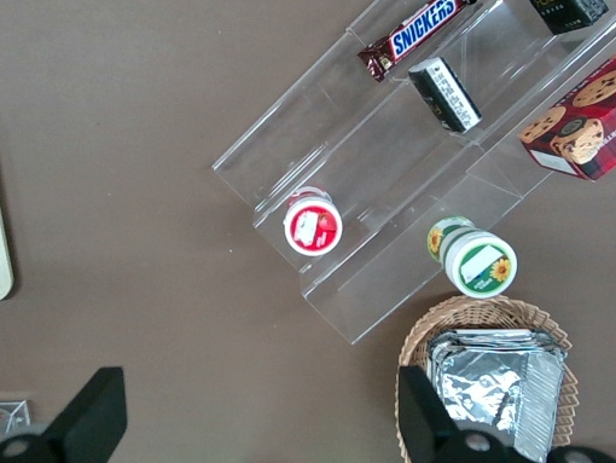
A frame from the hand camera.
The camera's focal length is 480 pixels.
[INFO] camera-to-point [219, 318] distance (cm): 65
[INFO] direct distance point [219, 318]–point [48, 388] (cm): 26
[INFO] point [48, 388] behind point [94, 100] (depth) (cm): 11
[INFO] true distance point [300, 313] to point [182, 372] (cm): 18
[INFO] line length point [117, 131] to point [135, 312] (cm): 24
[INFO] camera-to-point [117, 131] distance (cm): 57
